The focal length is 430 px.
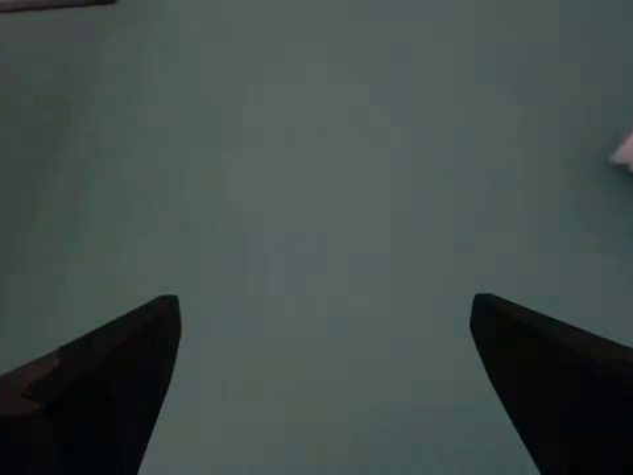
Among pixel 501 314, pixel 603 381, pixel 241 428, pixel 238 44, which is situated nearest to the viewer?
pixel 603 381

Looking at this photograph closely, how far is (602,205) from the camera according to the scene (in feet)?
0.796

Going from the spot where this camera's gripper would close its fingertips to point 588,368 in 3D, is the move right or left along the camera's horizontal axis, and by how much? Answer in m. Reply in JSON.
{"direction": "right", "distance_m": 0.042}

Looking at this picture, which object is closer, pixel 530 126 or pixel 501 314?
pixel 501 314

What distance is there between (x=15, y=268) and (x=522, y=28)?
1.263 ft

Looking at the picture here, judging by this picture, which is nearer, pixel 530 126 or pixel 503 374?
pixel 503 374

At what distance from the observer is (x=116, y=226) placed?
282mm

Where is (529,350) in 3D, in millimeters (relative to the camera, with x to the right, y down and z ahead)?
(42, 22, 87)

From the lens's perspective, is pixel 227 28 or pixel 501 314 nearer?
pixel 501 314

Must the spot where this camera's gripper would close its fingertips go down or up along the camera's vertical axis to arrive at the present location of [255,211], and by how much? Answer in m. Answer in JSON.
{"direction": "up", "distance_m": 0.036}

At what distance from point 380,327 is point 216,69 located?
0.229 meters

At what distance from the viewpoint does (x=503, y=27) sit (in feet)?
0.984

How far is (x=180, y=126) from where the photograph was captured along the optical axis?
0.308 meters

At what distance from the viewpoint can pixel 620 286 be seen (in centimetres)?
22.5

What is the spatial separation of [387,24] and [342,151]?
0.112m

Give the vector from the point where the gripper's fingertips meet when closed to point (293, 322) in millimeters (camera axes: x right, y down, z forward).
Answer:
(-16, 28, 131)

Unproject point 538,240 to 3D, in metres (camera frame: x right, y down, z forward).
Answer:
(0.121, 0.002, 0.240)

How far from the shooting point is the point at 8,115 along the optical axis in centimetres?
33.9

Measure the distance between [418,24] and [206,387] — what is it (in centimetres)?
28.3

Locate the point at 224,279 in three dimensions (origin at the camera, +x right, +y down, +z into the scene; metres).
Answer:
(-0.056, 0.025, 0.257)

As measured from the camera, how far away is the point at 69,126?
325 millimetres

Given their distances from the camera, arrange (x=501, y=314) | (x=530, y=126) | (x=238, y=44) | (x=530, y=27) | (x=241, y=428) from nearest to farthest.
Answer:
(x=501, y=314) < (x=241, y=428) < (x=530, y=126) < (x=530, y=27) < (x=238, y=44)

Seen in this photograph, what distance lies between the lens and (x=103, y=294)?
10.39 inches

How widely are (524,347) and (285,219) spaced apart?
191 millimetres

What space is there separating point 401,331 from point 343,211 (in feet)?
0.259

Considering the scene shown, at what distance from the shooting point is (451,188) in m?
0.259

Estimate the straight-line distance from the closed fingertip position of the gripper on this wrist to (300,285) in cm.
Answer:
14.0
